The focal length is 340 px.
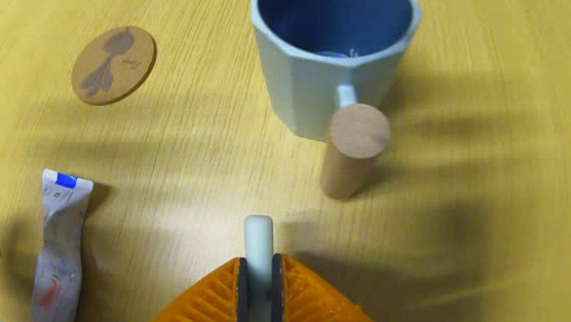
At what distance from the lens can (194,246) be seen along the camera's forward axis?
0.652 ft

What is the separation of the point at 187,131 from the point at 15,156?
6.88 inches

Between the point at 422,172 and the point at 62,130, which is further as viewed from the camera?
the point at 62,130

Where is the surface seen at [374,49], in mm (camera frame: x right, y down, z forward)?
(56, -76, 187)

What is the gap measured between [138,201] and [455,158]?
22.0 centimetres

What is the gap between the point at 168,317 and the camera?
3.74 inches

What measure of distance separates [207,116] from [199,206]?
72mm

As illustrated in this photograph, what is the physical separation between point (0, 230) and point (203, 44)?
0.870 ft

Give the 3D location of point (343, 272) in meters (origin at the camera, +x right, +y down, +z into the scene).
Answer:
(0.036, 0.077, 0.189)

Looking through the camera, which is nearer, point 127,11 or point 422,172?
point 422,172

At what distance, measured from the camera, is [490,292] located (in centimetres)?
17.5

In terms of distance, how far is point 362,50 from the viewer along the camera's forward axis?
0.655ft

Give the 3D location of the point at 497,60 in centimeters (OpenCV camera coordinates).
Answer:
(18.3, -8.9, 22.5)

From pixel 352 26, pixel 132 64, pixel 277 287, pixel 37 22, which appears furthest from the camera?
pixel 37 22

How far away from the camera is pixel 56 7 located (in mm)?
281

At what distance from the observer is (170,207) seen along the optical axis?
0.21m

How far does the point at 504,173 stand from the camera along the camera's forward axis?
7.83 inches

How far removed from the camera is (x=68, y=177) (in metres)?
0.19

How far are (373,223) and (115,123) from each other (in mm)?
203

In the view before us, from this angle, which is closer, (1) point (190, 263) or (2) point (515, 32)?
(1) point (190, 263)

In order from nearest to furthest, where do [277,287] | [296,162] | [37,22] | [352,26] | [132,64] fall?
[277,287]
[352,26]
[296,162]
[132,64]
[37,22]

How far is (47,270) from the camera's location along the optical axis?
0.18 metres

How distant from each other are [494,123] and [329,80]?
15.7 cm
